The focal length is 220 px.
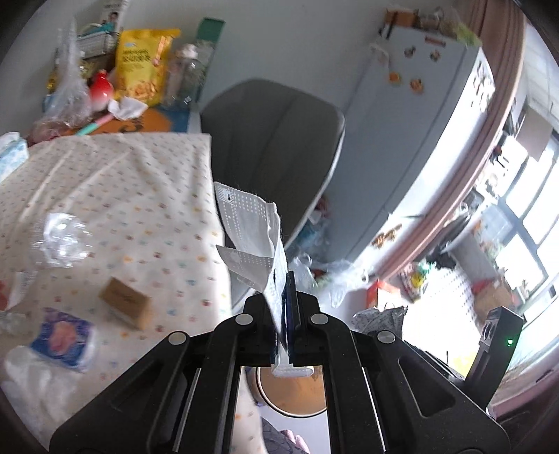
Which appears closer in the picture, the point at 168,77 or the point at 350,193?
the point at 168,77

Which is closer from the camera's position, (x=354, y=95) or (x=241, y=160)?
(x=241, y=160)

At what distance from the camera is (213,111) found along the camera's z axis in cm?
60.7

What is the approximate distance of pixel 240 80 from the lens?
0.76 meters

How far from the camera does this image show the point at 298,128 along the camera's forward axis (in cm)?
58.2

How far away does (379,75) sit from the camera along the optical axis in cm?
75.1

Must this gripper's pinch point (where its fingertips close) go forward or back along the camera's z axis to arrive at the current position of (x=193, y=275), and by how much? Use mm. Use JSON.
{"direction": "forward", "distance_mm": 88}

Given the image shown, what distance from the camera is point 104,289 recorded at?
0.14 metres

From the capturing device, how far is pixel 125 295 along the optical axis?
5.71 inches

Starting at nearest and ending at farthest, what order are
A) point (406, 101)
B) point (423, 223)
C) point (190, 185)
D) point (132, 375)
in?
1. point (132, 375)
2. point (190, 185)
3. point (406, 101)
4. point (423, 223)

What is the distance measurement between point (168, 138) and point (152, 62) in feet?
1.19

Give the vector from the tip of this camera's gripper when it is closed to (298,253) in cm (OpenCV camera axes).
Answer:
(9.7, 11.4, 94.1)

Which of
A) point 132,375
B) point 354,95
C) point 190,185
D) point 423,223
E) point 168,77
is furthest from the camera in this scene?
point 423,223

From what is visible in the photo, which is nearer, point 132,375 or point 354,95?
point 132,375

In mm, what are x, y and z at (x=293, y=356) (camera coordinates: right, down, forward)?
(5, 47, 65)

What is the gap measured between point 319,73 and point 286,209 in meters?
0.72

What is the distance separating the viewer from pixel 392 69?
0.68 meters

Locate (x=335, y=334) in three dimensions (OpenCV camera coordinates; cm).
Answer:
(2.0, 3.9, 6.6)

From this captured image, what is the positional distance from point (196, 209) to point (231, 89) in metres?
0.53

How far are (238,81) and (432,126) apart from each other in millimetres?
810

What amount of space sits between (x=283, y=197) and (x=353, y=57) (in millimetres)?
834

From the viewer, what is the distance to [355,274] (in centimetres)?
90.9

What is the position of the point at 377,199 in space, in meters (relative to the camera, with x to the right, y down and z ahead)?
(0.444, -0.109, 0.893)

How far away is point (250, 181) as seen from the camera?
69.7 centimetres

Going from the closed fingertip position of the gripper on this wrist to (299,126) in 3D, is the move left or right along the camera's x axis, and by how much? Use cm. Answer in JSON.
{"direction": "right", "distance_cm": 5.9}

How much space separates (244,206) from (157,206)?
23.5 centimetres

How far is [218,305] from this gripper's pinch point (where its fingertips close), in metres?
0.11
